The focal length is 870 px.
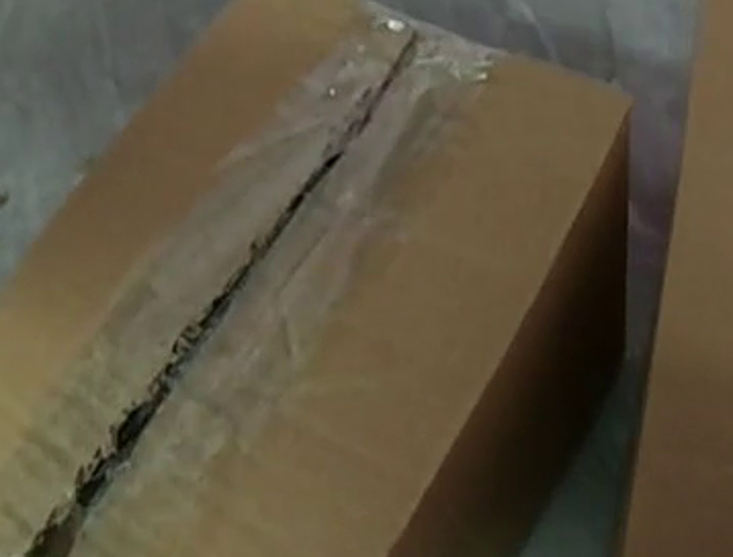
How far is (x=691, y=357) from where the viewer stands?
0.598ft

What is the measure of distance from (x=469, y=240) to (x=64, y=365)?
10.6cm

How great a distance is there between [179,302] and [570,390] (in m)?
0.13

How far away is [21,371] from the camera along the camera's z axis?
21.0 centimetres

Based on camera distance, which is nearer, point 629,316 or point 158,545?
point 158,545

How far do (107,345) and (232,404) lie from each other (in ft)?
0.13

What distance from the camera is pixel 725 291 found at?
18.8cm

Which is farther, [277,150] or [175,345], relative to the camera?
[277,150]

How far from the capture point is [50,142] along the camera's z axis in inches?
18.62

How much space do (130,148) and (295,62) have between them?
0.05 meters

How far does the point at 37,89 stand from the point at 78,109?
41mm

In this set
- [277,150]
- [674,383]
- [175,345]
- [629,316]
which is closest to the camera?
[674,383]

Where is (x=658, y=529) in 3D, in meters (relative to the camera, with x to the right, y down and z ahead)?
(0.058, 0.053, 0.166)

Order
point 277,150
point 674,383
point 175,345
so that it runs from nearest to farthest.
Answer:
1. point 674,383
2. point 175,345
3. point 277,150

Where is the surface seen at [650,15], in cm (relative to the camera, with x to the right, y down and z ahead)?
(15.2, -14.1, 43.6)

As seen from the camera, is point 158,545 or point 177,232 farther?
point 177,232

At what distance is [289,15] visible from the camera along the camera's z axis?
251 mm

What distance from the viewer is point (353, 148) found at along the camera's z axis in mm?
223

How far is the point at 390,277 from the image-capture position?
203 millimetres

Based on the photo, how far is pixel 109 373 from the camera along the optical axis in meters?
0.21

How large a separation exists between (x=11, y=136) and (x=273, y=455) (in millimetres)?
371

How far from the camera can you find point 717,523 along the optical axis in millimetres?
163

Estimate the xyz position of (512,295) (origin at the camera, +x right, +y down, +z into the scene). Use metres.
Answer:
(0.033, 0.004, 0.194)
